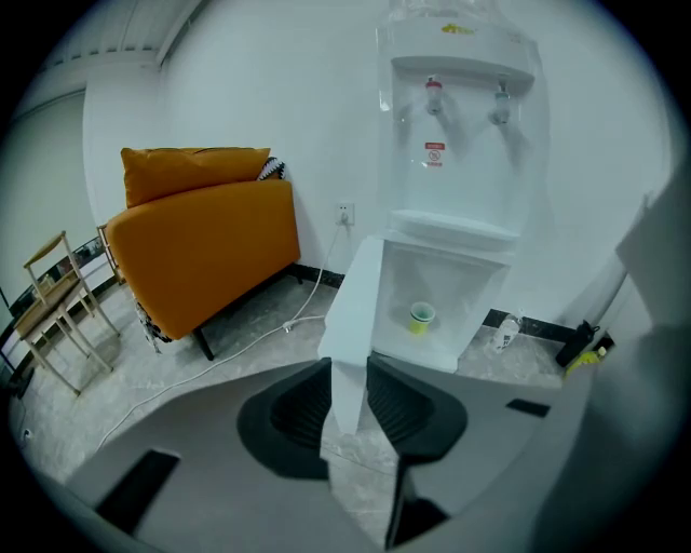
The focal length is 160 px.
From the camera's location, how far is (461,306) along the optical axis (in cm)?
36.8

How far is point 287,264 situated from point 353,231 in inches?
14.10

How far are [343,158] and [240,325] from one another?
0.795 meters

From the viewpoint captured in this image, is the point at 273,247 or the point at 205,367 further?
the point at 273,247

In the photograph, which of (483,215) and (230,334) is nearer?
(483,215)

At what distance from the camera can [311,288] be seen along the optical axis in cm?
85.8

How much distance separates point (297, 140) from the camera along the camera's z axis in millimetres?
541

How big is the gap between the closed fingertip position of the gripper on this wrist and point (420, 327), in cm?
44.4

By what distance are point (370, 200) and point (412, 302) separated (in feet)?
1.277

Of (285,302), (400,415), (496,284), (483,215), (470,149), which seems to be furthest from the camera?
(285,302)

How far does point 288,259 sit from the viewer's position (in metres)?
0.769

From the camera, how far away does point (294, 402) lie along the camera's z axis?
0.064 metres

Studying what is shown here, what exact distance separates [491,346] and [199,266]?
1000 mm

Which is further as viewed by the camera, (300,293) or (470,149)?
(300,293)

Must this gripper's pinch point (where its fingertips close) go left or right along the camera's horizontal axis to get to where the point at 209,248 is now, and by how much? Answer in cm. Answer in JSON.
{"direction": "left", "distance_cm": 42.6}

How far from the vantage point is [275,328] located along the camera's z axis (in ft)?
2.023

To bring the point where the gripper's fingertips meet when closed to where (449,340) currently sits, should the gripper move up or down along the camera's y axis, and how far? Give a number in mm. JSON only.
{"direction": "down", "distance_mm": 139}

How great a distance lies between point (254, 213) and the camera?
1.728 ft

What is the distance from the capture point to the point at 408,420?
2.39 inches

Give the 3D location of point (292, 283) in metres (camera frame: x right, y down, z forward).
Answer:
(-0.318, 0.034, 0.906)

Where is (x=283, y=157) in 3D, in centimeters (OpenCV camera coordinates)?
(-28.5, -53.8, 60.2)

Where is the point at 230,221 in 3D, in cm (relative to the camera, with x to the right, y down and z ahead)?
(-38.2, -18.2, 45.1)

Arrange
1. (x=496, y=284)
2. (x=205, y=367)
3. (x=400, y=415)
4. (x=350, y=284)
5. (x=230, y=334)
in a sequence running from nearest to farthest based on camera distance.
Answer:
(x=400, y=415), (x=350, y=284), (x=496, y=284), (x=205, y=367), (x=230, y=334)

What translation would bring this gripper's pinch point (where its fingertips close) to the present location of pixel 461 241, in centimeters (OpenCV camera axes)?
(18.6, -11.5, 13.1)

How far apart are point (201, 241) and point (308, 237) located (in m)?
0.467

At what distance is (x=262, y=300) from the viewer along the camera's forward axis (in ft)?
2.514

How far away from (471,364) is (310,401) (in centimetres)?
64.0
